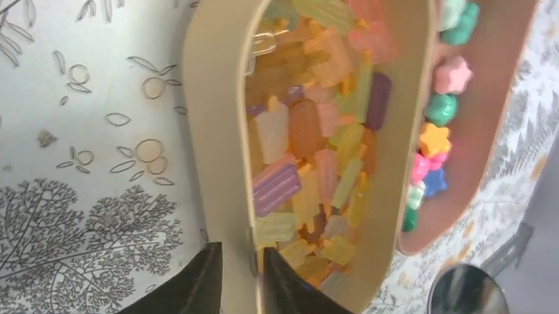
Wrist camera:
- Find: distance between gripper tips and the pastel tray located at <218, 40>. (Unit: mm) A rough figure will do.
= 78
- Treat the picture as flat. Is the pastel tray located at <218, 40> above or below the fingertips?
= above
